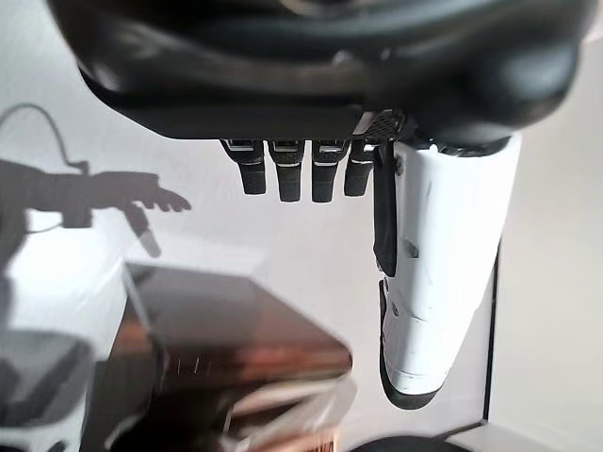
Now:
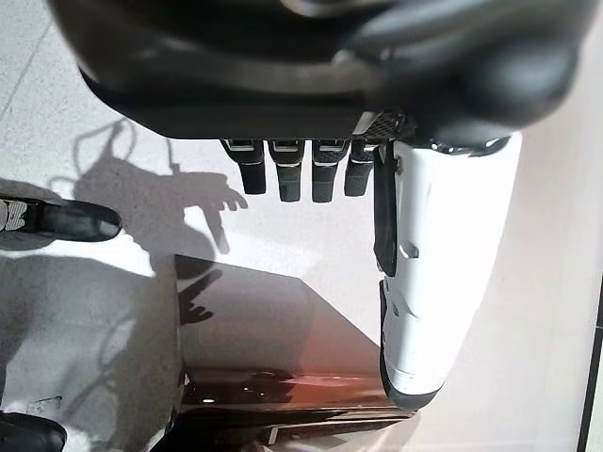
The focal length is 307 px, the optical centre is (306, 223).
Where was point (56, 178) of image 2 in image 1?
out of view
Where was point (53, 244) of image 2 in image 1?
out of view
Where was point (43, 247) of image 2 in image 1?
out of view
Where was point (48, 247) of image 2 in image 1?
out of view
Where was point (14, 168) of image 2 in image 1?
out of view
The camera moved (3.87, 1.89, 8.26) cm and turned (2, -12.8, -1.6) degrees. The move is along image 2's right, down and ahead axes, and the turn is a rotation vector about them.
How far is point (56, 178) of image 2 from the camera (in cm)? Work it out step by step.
Same point in image 1: out of view, so can't triangulate
Estimated depth ≈ 54.0 cm
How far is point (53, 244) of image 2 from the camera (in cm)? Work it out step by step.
Same point in image 1: out of view, so can't triangulate
Estimated depth ≈ 54.3 cm
